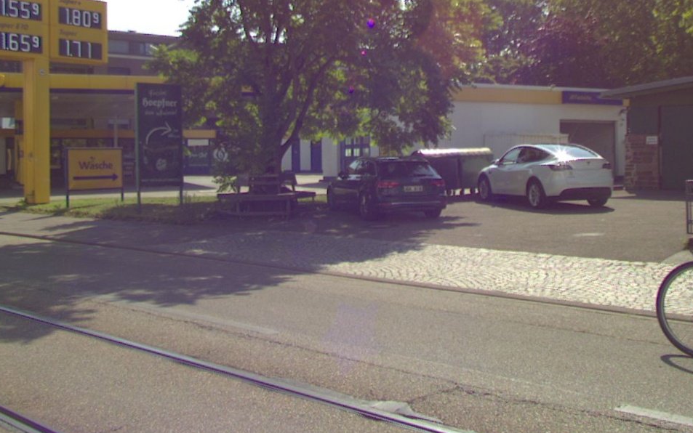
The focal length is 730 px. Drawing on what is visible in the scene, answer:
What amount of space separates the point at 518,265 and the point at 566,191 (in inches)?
307

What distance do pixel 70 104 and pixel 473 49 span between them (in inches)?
1133

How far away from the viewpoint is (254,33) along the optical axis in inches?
712

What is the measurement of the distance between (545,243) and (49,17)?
1754 cm

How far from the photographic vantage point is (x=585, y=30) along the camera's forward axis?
42310mm

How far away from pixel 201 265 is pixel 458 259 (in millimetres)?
3799

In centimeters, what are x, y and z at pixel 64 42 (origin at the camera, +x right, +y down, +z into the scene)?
(-906, -542, 2268)

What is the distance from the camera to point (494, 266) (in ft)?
34.1

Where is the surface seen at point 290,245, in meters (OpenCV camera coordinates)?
(-0.99, 0.48, 12.87)

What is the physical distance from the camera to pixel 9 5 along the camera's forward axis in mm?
21250

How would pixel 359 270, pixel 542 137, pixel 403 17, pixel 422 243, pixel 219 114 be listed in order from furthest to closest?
1. pixel 542 137
2. pixel 219 114
3. pixel 403 17
4. pixel 422 243
5. pixel 359 270

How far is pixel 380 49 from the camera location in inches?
568

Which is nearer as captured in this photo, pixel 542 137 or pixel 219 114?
pixel 219 114

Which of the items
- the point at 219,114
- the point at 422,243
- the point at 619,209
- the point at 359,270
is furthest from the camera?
the point at 219,114

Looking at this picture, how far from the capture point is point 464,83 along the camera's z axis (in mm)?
17304

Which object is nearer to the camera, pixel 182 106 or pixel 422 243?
pixel 422 243

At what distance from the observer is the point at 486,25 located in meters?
19.3

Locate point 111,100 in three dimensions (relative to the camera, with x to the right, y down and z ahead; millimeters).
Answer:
(-13051, -6258, 39525)

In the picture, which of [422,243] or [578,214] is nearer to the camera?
[422,243]

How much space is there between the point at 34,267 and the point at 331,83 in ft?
42.5

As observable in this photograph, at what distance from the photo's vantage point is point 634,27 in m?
46.2

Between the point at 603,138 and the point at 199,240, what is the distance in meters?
29.8

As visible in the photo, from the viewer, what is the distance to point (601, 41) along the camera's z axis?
41937 mm
